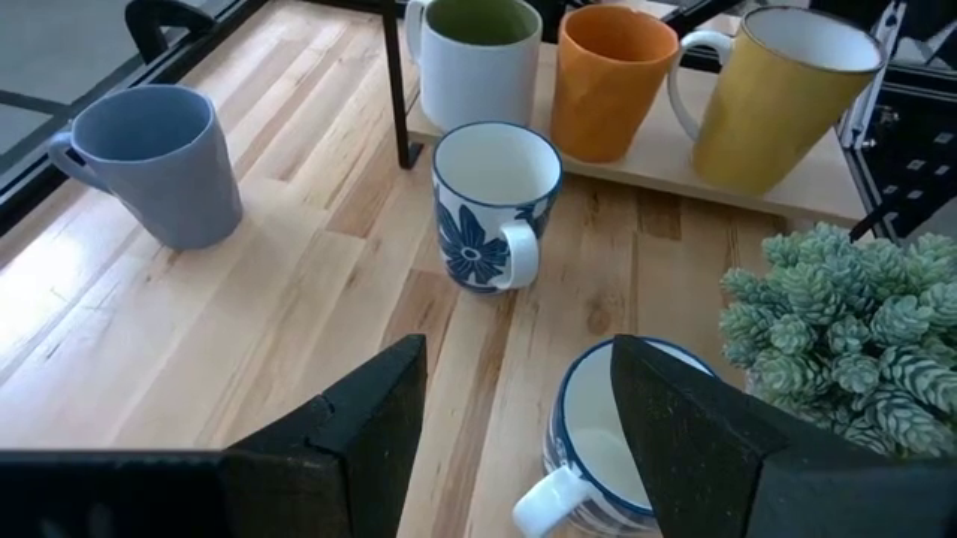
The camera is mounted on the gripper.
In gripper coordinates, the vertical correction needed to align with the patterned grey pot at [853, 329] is 0.05 metres down.
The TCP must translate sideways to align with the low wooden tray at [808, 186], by 0.28 metres right.
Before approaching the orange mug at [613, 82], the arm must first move 0.09 metres right and 0.07 metres up.
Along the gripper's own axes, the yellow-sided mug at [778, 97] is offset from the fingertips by 0.20 metres right, 0.06 metres up and 0.26 metres forward.
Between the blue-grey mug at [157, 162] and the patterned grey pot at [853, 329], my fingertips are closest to the patterned grey pot.
